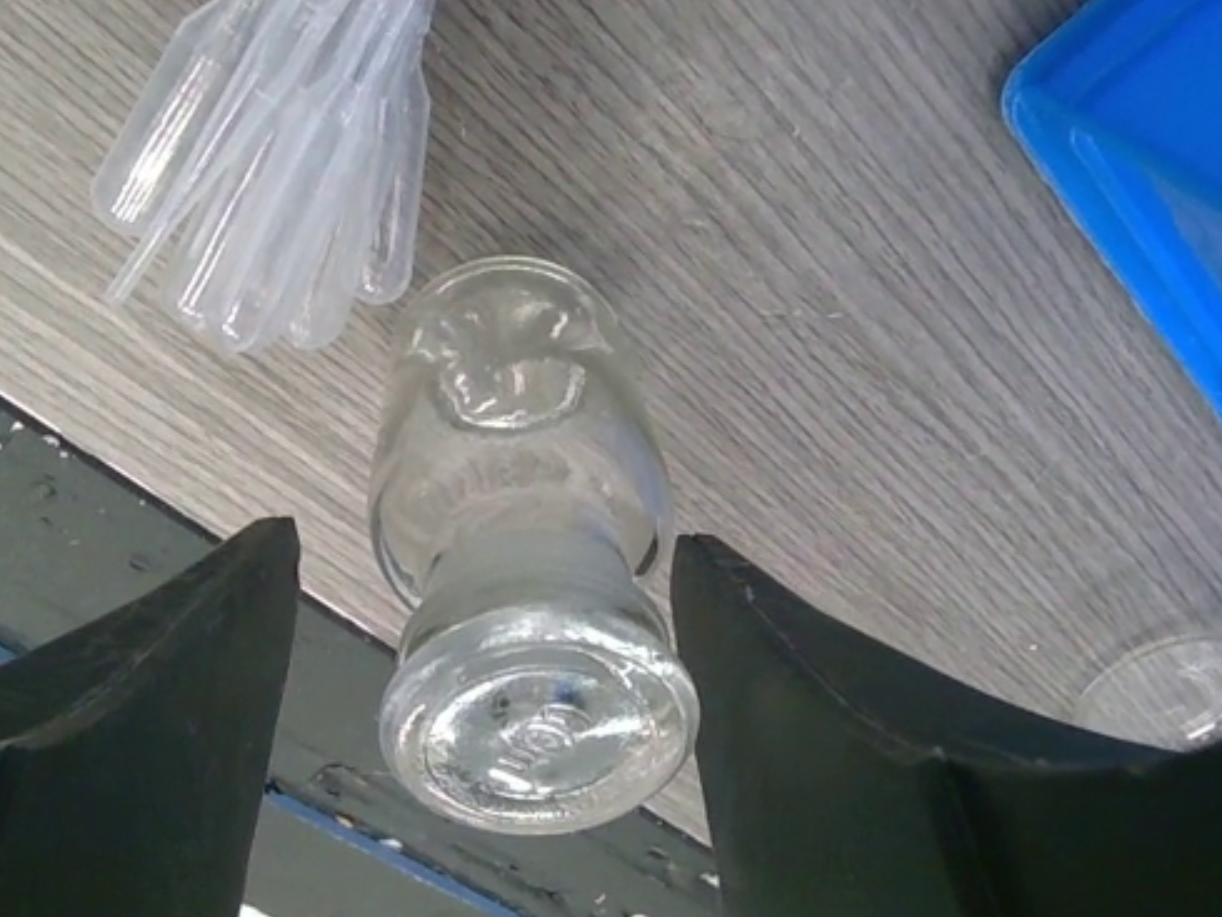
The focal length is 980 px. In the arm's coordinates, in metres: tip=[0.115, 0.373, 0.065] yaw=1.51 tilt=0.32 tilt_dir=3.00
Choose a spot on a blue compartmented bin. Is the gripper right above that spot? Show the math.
Blue compartmented bin: pixel (1153, 108)
Going straight down, the gripper lands at: (480, 552)
Error right in the picture ~ 0.091 m
Error up in the picture ~ 0.064 m
Picture right, in the arm's axes = (cos(yaw), sin(yaw)) = (cos(1.51), sin(1.51)) = (0.061, 0.998)
Picture up, in the arm's axes = (-sin(yaw), cos(yaw)) = (-0.998, 0.061)
Move = error right * picture right + error up * picture up = 0.091 * (0.061, 0.998) + 0.064 * (-0.998, 0.061) = (-0.058, 0.095) m
Target = tip + move = (0.115, 0.373) + (-0.058, 0.095) = (0.057, 0.468) m
Distance to move = sqrt((-0.058)**2 + 0.095**2) = 0.111 m
Lined up (within 0.02 m)? 0.111 >= 0.02, so no
